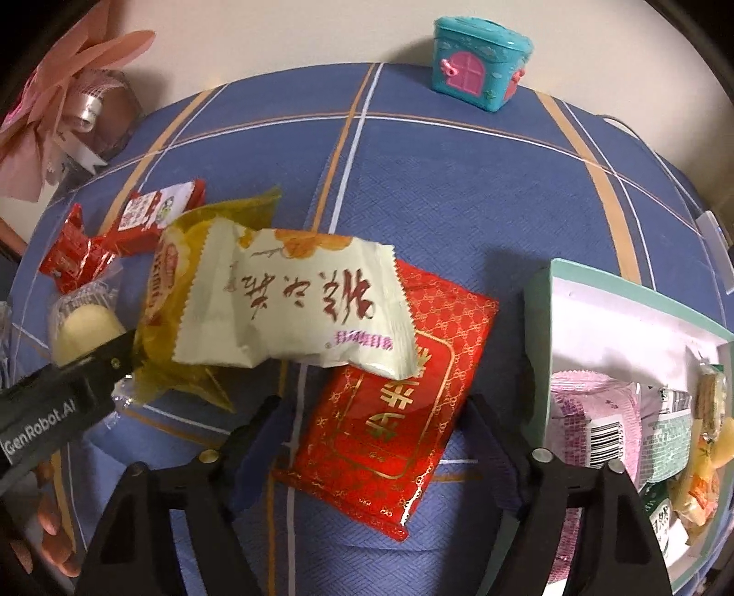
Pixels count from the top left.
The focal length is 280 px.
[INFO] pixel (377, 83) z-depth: 20.5 cm
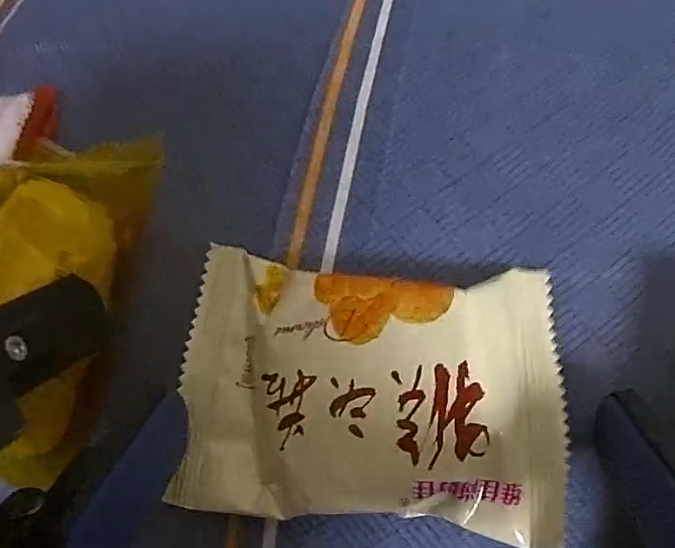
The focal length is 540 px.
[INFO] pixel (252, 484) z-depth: 11.4 cm
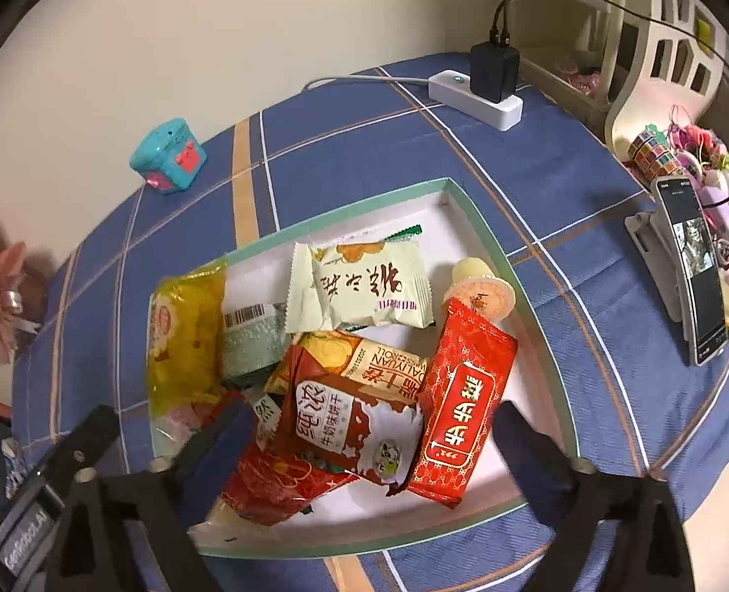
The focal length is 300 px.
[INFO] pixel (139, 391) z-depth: 23.9 cm
